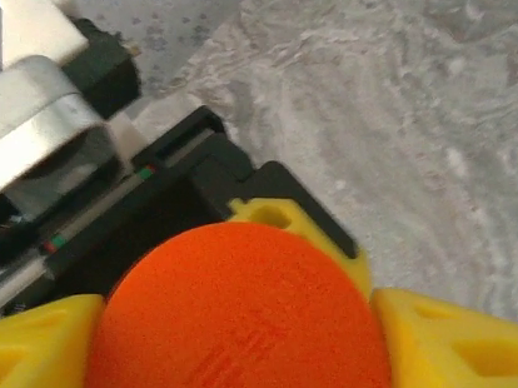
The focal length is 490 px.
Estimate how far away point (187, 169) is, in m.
0.16
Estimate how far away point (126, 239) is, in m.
0.15
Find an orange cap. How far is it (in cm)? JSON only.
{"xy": [235, 328], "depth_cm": 7.9}
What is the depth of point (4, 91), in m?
0.10
